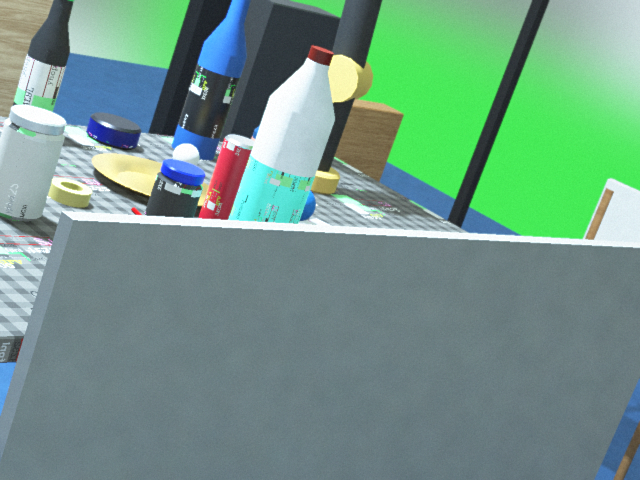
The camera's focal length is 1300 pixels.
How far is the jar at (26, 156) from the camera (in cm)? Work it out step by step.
Actual size ≈ 14.3 cm
Edge pixels: (10, 218), (40, 108)
Size in pixels = sqrt((40 - 10)^2 + (218 - 108)^2) = 114 px
Distance = focal length * actual size / size in pixels = 1300 * 14.3 / 114 = 163.1 cm
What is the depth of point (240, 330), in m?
1.407
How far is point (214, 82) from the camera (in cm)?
217.1
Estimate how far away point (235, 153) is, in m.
1.812
